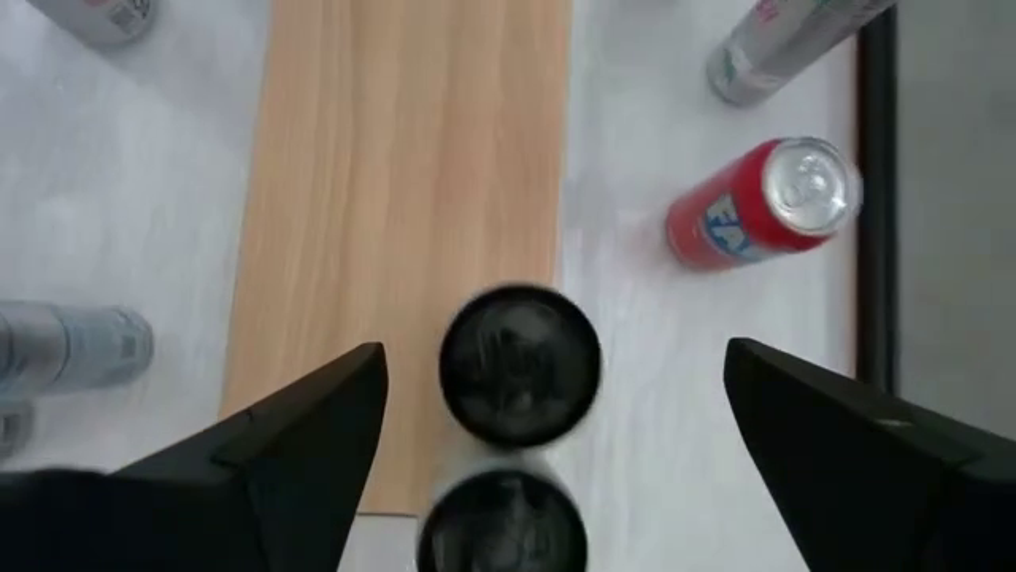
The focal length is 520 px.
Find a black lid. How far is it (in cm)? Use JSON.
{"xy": [519, 348], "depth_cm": 16.9}
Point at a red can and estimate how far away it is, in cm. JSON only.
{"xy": [770, 207], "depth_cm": 27.1}
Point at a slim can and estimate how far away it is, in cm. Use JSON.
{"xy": [788, 30], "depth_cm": 32.2}
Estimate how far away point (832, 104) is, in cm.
41.7
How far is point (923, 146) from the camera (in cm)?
49.6
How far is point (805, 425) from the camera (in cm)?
8.5
